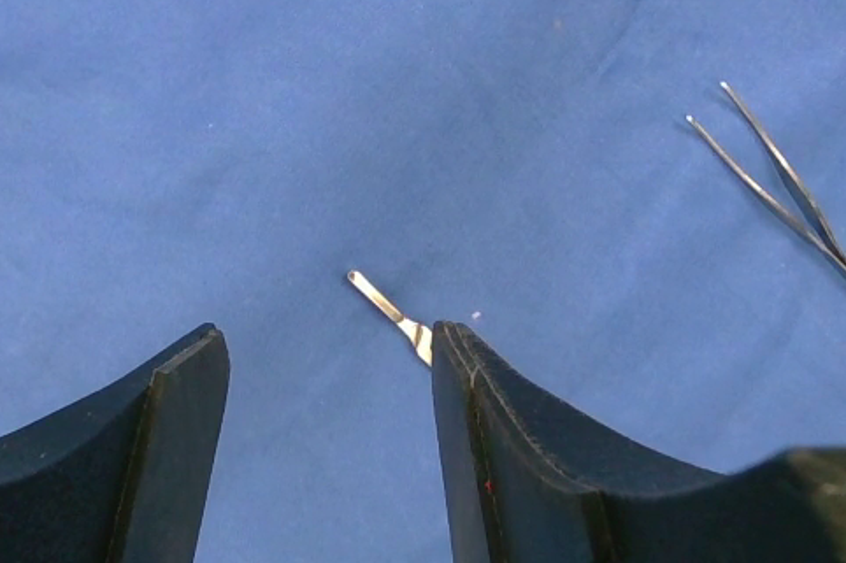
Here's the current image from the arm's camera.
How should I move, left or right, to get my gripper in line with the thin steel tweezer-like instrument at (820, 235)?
right
